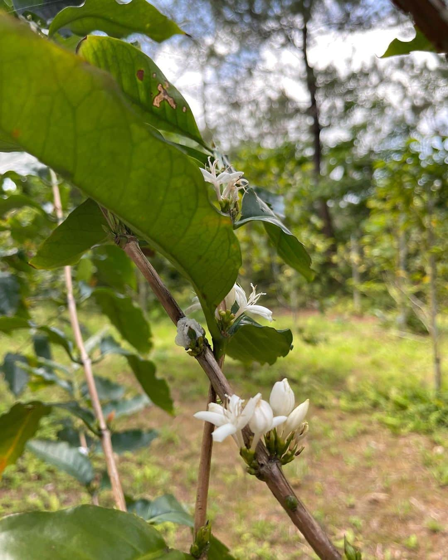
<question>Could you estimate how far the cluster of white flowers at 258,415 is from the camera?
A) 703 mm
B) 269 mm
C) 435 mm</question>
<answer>B</answer>
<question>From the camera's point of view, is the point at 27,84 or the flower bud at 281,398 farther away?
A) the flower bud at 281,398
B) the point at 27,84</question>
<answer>A</answer>
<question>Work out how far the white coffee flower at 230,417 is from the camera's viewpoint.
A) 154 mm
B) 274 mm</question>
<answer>B</answer>
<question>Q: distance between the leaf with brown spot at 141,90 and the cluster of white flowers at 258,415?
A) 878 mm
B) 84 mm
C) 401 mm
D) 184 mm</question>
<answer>D</answer>
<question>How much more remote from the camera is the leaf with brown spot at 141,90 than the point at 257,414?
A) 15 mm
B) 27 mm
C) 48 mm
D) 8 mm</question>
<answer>C</answer>
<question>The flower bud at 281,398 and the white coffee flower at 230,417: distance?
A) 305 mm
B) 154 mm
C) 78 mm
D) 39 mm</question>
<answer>D</answer>
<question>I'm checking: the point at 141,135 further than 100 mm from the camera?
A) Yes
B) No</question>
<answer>A</answer>
